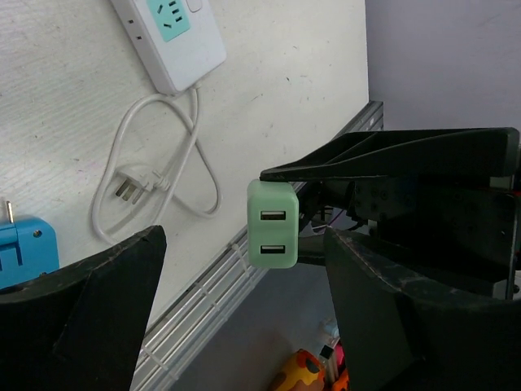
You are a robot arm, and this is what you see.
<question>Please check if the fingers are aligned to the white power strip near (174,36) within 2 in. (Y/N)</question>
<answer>N</answer>
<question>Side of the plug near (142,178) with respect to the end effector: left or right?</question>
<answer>left</answer>
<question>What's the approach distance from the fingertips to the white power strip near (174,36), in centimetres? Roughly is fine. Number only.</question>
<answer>20</answer>
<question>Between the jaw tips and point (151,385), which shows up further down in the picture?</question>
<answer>point (151,385)</answer>
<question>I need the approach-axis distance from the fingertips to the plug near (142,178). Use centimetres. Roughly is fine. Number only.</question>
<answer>11</answer>
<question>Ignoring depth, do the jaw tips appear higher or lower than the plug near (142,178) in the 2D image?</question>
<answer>lower</answer>
